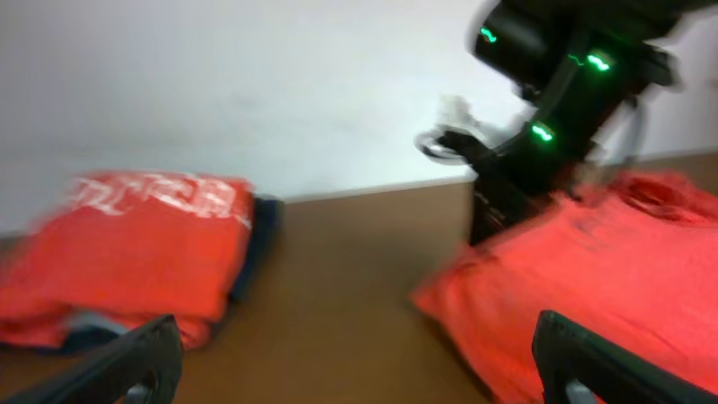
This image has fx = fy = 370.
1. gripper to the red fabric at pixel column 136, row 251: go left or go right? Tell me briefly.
Should be left.
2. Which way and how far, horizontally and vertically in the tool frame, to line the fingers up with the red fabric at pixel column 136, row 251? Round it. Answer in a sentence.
Move the gripper 21 centimetres left and 12 centimetres down.
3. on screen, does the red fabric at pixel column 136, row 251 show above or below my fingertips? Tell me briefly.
In the image, the red fabric at pixel column 136, row 251 is above the fingertips.
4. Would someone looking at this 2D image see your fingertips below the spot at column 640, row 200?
Yes.
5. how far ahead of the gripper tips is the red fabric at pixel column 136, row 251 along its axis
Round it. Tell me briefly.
Approx. 21 centimetres.
